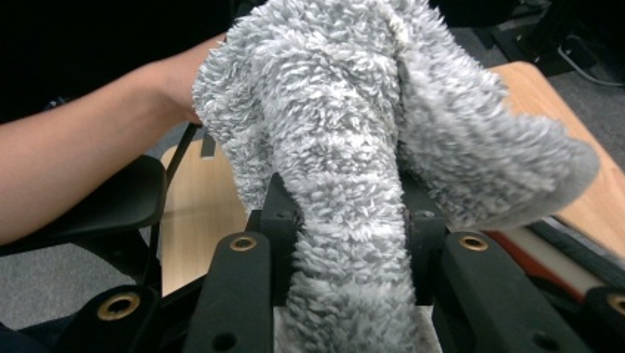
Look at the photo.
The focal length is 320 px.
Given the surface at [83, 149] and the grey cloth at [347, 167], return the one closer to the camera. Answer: the grey cloth at [347, 167]
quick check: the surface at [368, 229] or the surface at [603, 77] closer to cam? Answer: the surface at [368, 229]
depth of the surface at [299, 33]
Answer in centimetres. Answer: 8.7 cm
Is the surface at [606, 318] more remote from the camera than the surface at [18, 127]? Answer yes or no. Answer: no
